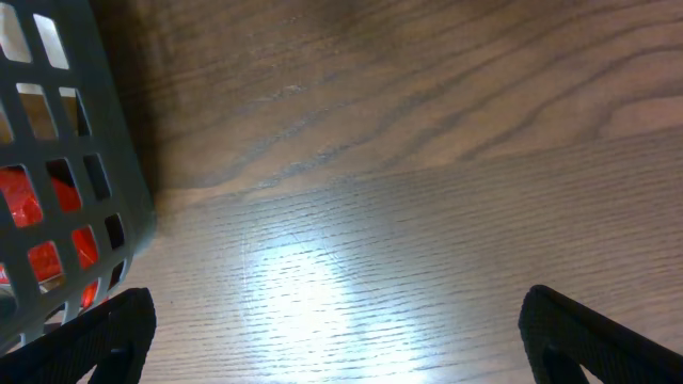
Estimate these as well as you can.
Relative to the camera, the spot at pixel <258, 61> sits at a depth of eight inches.
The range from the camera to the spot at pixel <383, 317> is ten inches.
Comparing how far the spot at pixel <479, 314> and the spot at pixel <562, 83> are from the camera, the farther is the spot at pixel <479, 314>.
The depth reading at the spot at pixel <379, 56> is eight inches.
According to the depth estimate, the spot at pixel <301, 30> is eight inches from the camera.
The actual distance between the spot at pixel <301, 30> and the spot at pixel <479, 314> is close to eight inches.
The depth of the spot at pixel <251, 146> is nine inches.
